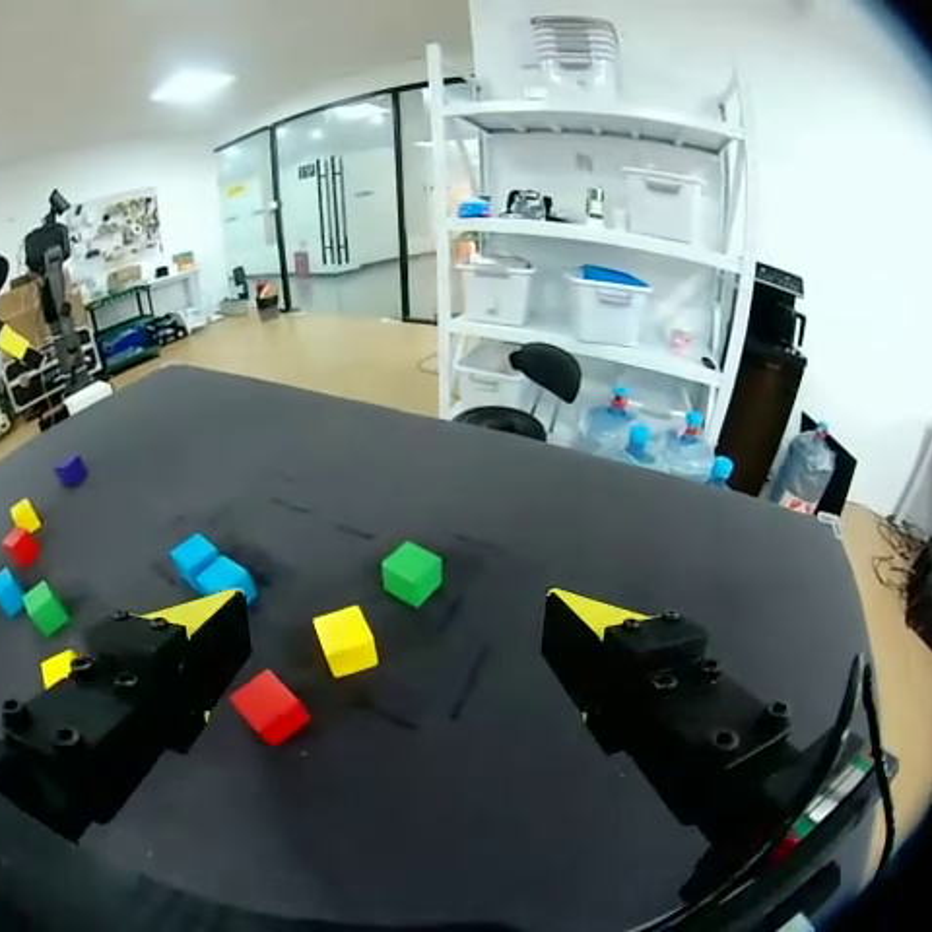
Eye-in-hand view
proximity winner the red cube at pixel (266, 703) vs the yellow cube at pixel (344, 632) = The red cube
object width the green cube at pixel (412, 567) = 3.9 centimetres
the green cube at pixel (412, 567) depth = 26.9 centimetres
